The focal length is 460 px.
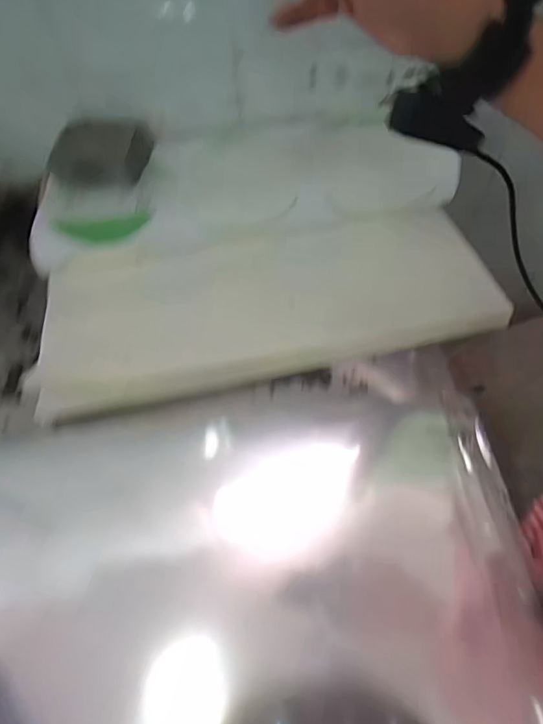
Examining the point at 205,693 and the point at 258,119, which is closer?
the point at 205,693

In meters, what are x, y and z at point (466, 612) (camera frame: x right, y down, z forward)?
(0.180, 0.231, 0.421)

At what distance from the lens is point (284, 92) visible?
1.861ft

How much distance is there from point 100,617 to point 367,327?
39.3 cm

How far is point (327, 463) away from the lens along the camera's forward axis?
1.950 feet

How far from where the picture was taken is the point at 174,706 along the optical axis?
0.418 m

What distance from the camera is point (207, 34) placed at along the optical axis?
513mm

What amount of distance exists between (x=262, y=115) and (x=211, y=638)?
63.9cm

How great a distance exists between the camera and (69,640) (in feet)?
1.361

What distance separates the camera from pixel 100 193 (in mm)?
539

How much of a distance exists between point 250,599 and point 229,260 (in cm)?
38.3

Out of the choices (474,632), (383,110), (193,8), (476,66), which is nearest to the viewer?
(476,66)

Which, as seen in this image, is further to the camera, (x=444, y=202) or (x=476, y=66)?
(x=444, y=202)

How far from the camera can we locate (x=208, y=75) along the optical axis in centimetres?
58.2

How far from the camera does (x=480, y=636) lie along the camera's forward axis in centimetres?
40.4

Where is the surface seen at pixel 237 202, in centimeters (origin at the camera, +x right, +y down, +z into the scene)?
(-3.9, -18.4, 52.8)

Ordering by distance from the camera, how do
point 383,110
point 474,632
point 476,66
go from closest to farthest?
point 476,66, point 474,632, point 383,110

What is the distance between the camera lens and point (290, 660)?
47.5 cm

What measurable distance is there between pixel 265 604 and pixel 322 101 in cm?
60.5

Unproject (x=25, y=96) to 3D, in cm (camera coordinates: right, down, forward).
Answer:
(-28.7, -31.0, 53.4)

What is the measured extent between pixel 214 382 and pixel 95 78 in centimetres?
55.6

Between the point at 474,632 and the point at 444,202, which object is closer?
the point at 474,632

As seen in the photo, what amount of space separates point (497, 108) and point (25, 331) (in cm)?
49.5
